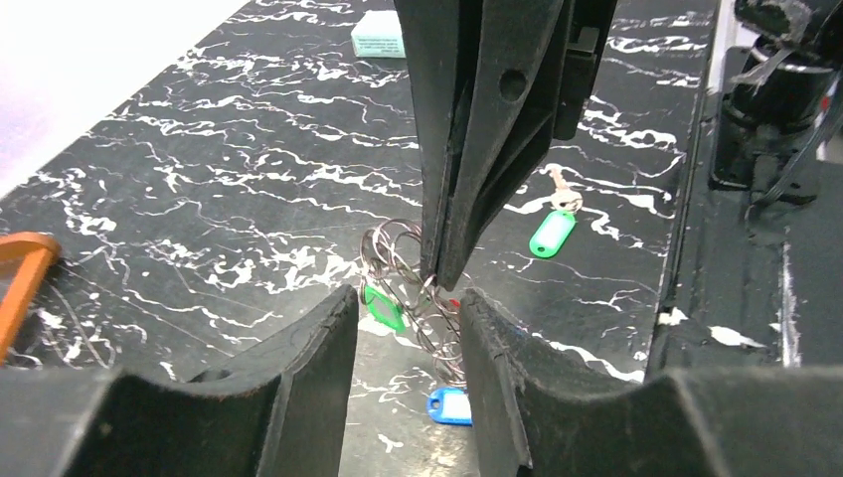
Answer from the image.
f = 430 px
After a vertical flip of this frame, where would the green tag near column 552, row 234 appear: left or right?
right
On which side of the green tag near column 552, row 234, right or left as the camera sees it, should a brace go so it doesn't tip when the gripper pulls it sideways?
left
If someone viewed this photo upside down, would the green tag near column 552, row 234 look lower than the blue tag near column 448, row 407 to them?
yes
